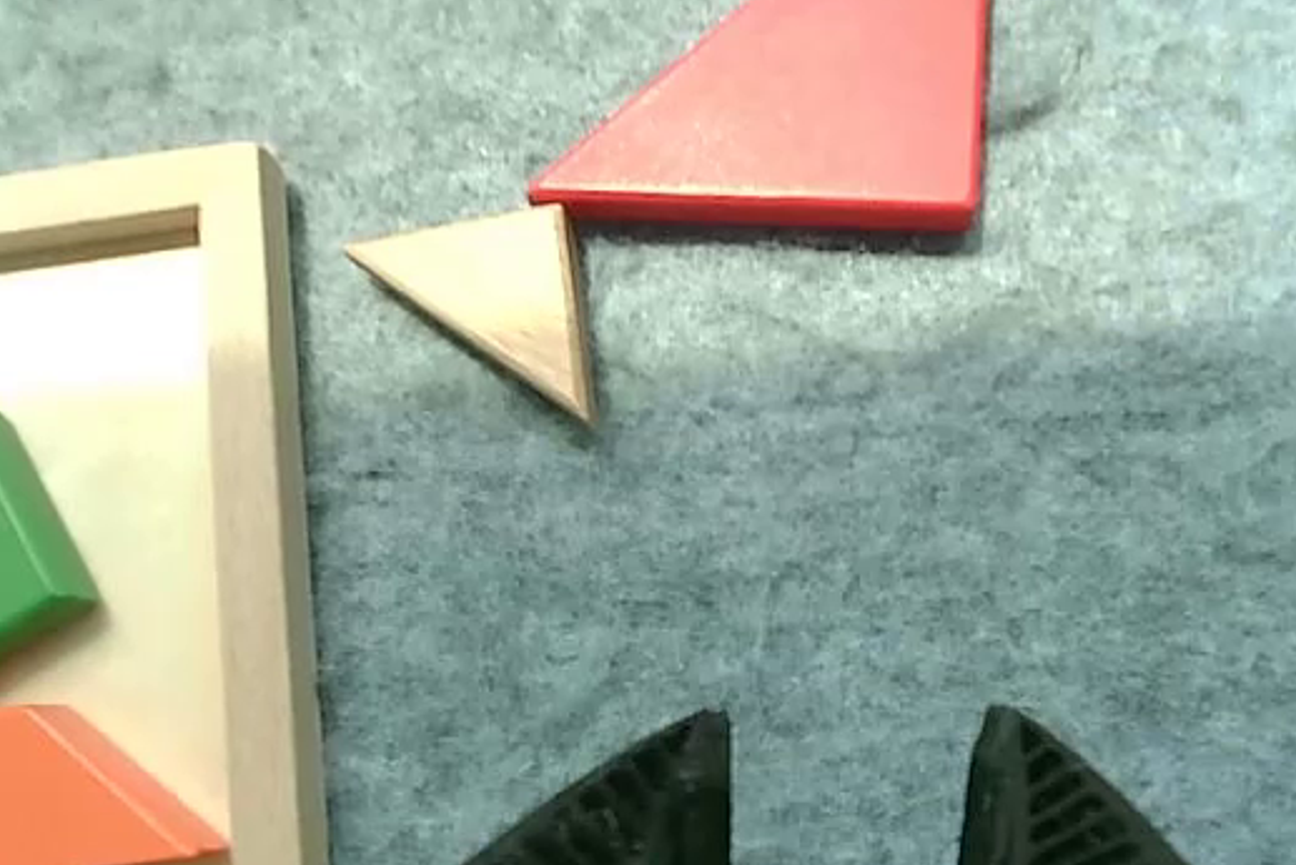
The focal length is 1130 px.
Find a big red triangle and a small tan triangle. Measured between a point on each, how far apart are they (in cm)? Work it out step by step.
Big red triangle: pixel (820, 94), depth ≈ 17.1 cm
Small tan triangle: pixel (500, 289), depth ≈ 16.8 cm
Offset in the image plane ≈ 5.6 cm
Depth offset = 17.1 - 16.8 = 0.3 cm
Total distance = √(offset in the image plane² + depth offset²) = √(5.6² + 0.3²) = 5.6 cm
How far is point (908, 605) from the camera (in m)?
0.168
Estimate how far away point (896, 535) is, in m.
0.169
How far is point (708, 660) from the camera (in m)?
0.168
